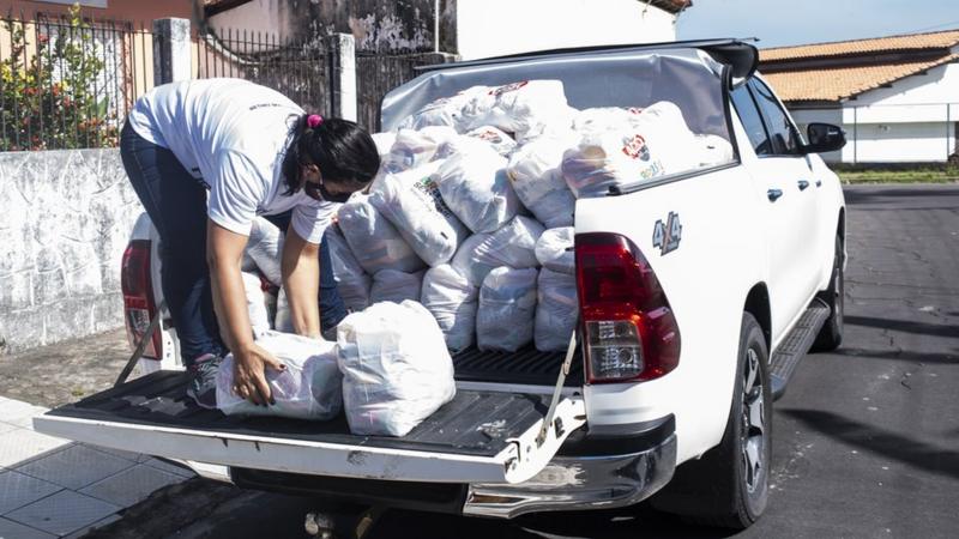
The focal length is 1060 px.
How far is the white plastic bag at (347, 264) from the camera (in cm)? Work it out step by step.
Edge pixels: (331, 224), (363, 309)
Real span: about 38.2 cm
Apparent span = sqrt((363 - 331)^2 + (309 - 224)^2) = 91 px
Distance from the camera = focal length * real span / apparent span = 1060 * 38.2 / 91 = 445.0 cm
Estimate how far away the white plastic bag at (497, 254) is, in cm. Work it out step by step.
Edge pixels: (453, 267), (544, 228)
Real span: about 39.3 cm
Apparent span = sqrt((544 - 453)^2 + (267 - 228)^2) = 99 px
Distance from the camera = focal length * real span / apparent span = 1060 * 39.3 / 99 = 420.8 cm
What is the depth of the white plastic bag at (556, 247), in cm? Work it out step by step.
Edge pixels: (567, 226), (567, 274)
Real span: about 17.8 cm
Apparent span = 274 - 226 = 48 px
Distance from the camera = focal length * real span / apparent span = 1060 * 17.8 / 48 = 393.1 cm
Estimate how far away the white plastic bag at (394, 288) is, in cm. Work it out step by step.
Edge pixels: (371, 286), (422, 286)
Real span: about 20.9 cm
Apparent span = 422 - 371 = 51 px
Distance from the camera = focal length * real span / apparent span = 1060 * 20.9 / 51 = 434.4 cm
